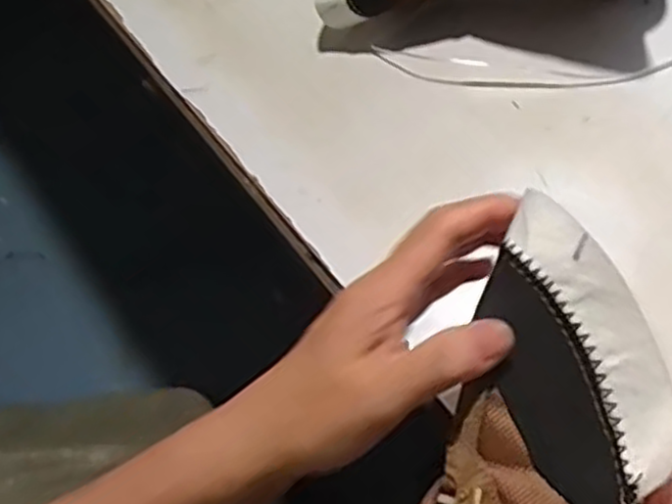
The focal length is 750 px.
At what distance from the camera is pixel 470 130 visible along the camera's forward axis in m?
0.505

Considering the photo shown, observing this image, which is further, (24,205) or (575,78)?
(24,205)

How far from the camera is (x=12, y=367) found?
143.1 cm

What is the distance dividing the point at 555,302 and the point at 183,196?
1234 mm

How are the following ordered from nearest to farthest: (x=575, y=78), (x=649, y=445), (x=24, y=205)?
(x=649, y=445) → (x=575, y=78) → (x=24, y=205)

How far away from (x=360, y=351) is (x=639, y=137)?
0.292 metres

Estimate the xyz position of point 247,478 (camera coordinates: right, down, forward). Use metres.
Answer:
(-0.031, 0.083, 0.305)

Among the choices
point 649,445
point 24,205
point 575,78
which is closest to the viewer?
point 649,445

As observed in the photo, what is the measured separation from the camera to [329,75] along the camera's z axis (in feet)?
1.805

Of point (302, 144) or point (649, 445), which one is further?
point (302, 144)

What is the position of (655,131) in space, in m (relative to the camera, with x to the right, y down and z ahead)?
(0.218, -0.082, 0.475)

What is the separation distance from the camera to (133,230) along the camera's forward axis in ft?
4.803

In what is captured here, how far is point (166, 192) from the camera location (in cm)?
144.6

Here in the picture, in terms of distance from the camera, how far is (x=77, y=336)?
1438 mm

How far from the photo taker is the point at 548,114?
49.6 centimetres

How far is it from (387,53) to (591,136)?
16.3cm

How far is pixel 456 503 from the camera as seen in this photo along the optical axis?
28.1cm

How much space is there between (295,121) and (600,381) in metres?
0.337

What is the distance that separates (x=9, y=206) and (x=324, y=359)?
138.7 centimetres

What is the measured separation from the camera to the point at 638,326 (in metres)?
0.267

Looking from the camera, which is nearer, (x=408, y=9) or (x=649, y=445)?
(x=649, y=445)

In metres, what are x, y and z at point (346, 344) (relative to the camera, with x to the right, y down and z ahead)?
(0.006, 0.034, 0.291)

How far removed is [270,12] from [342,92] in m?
0.094
